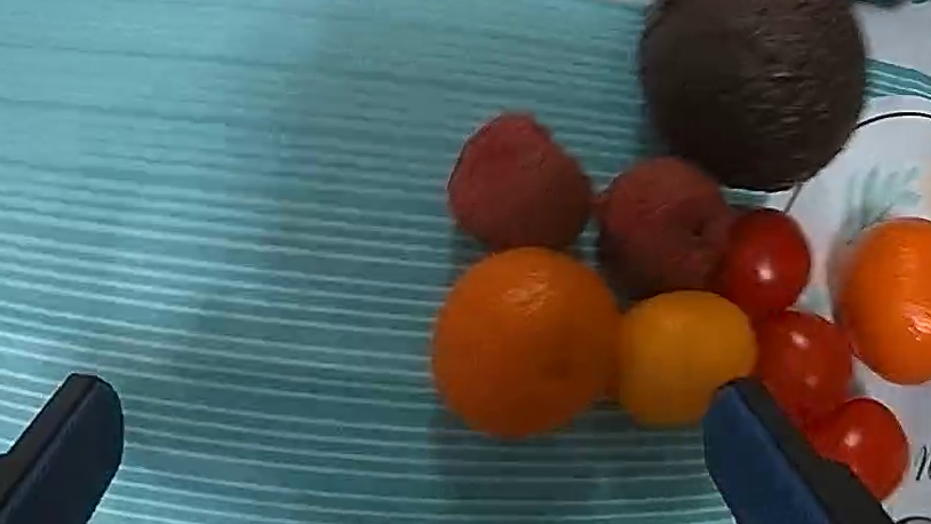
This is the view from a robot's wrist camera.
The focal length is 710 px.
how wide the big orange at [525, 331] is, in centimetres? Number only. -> 3.8
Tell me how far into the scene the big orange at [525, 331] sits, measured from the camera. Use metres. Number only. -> 0.128
